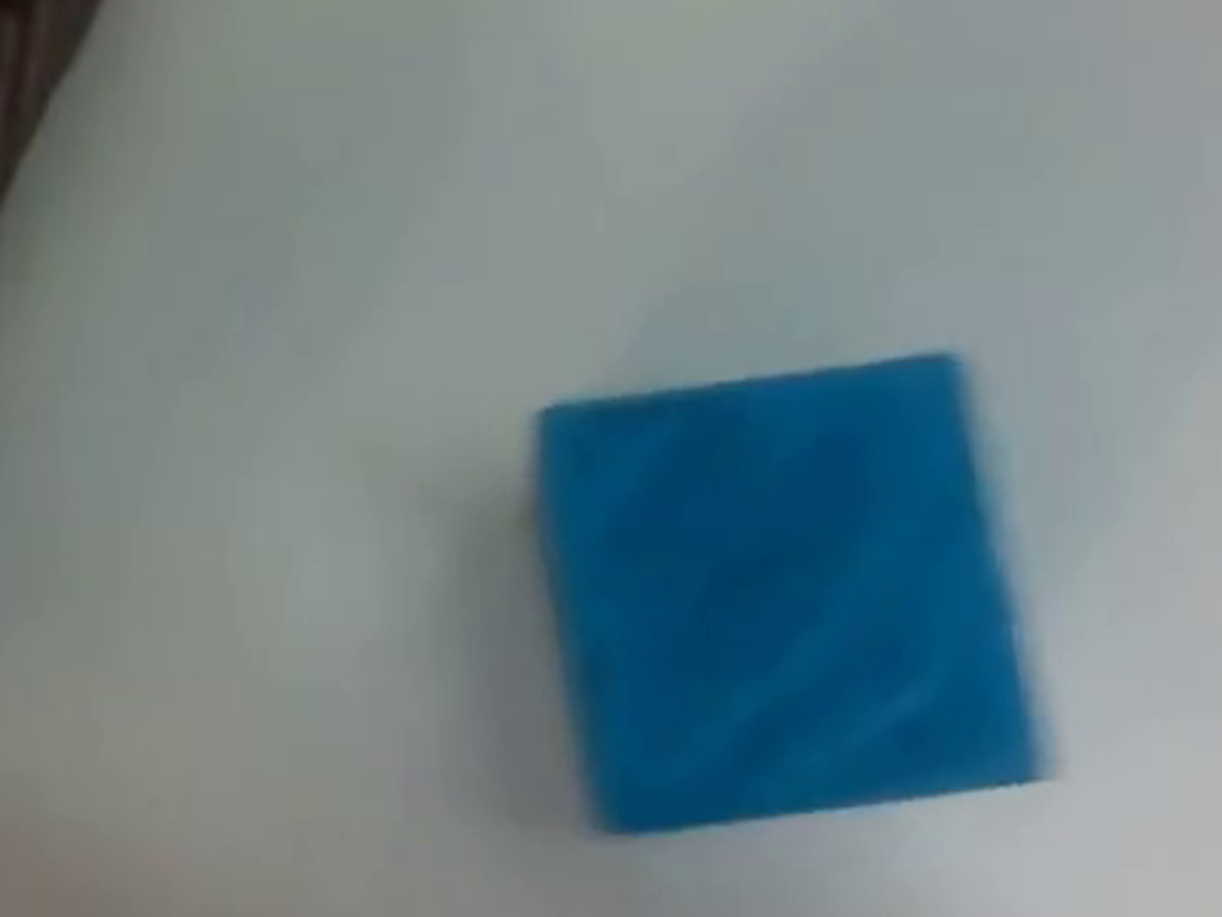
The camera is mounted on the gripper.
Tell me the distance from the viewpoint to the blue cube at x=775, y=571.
~20.4 cm

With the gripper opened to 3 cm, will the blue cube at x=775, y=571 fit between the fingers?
No

